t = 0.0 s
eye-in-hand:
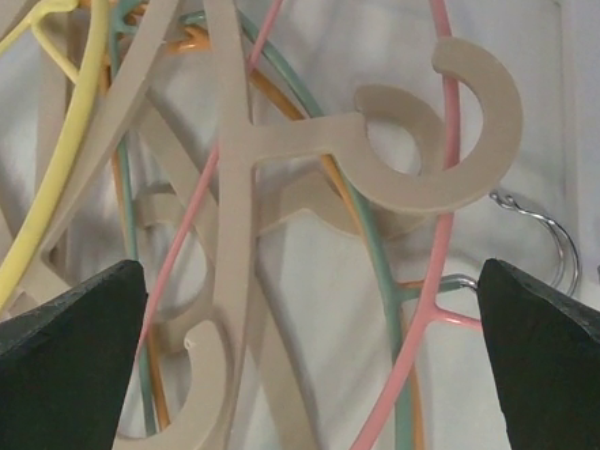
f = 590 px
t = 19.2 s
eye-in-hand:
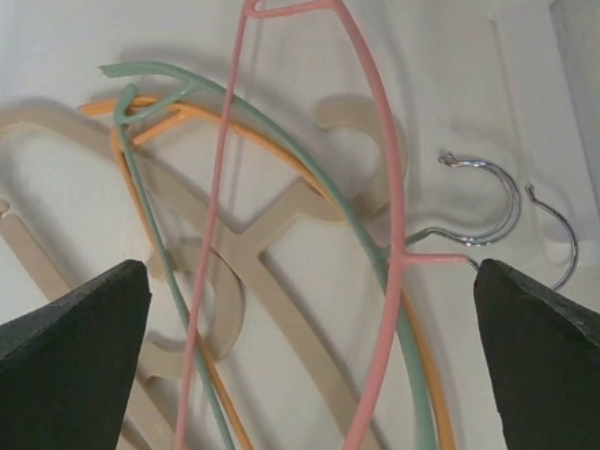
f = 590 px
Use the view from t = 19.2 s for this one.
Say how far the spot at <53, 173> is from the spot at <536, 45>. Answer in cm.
32.1 cm
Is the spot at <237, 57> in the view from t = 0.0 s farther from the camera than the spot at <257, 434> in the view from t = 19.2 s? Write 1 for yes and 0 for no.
0
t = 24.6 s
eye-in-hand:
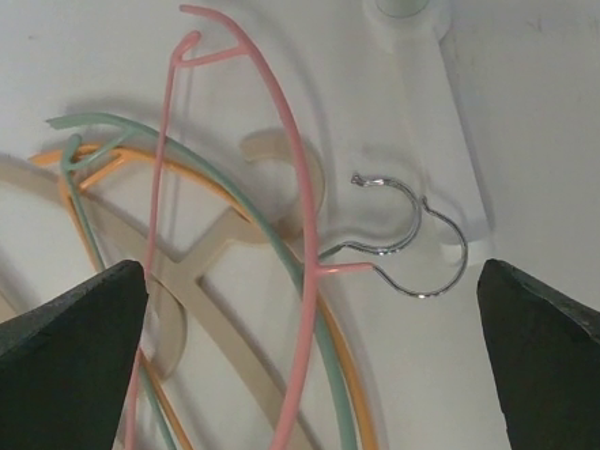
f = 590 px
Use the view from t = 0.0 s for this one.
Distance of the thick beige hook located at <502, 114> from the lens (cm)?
23.3 cm
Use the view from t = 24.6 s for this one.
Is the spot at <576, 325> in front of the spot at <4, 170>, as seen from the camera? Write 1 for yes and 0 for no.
1
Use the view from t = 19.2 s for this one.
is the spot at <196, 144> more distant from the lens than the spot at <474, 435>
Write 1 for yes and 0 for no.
1
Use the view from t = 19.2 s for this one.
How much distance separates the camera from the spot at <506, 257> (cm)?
31.1 cm
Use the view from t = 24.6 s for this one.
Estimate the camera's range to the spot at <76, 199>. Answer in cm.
42.6 cm
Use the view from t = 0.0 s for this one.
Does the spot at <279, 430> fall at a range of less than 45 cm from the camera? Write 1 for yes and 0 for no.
1
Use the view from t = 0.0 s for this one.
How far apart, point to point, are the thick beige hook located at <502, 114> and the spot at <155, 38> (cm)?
16.5 cm
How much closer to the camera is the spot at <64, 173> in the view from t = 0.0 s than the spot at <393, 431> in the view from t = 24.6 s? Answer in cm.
6.0 cm
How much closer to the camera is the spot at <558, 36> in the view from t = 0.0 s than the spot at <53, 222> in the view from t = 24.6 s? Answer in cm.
14.2 cm
